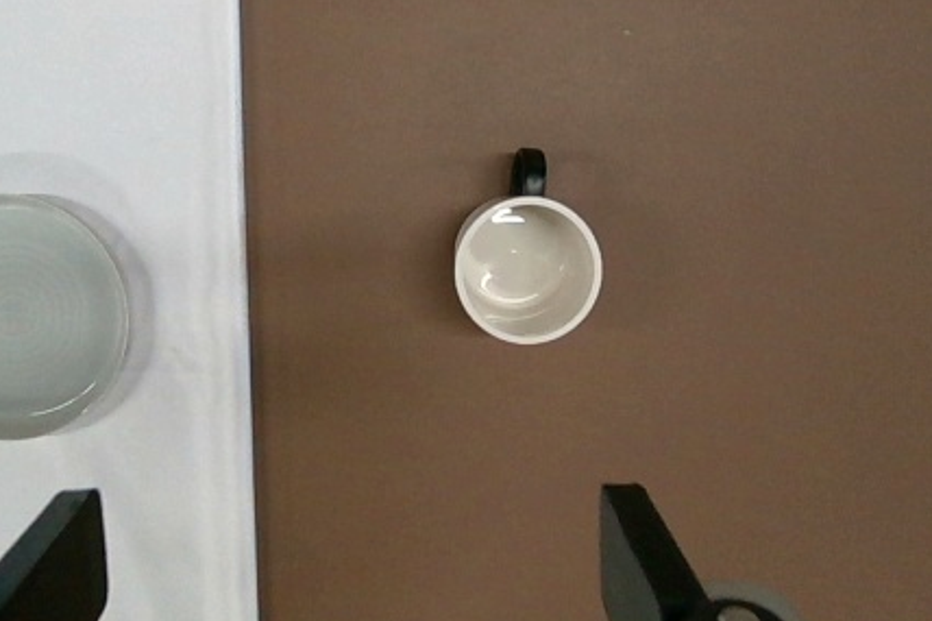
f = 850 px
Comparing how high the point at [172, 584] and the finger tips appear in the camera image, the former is lower.
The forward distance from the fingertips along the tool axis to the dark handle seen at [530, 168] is 17 inches.
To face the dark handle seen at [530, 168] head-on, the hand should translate 4 inches to the right and 1 inch up.
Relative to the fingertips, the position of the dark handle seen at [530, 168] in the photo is higher.
